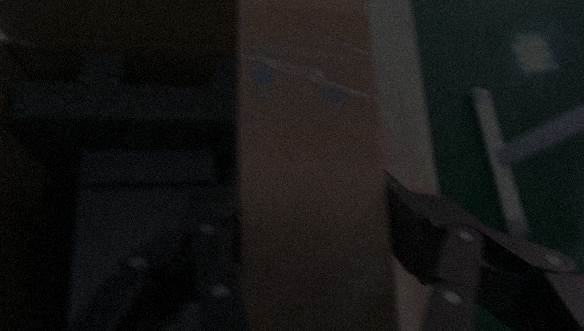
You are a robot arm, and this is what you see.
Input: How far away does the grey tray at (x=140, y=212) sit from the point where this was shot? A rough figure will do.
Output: 46cm
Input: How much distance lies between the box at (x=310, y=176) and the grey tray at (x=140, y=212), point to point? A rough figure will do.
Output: 38cm
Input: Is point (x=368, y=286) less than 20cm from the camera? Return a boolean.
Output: true
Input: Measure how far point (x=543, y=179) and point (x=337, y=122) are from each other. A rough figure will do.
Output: 155cm
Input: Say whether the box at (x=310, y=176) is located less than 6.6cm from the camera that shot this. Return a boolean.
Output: false
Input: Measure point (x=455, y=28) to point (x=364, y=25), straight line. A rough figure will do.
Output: 153cm
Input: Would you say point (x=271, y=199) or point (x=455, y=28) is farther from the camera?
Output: point (x=455, y=28)
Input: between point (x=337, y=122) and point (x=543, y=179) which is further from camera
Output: point (x=543, y=179)
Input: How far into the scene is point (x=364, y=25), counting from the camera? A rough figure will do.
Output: 15cm
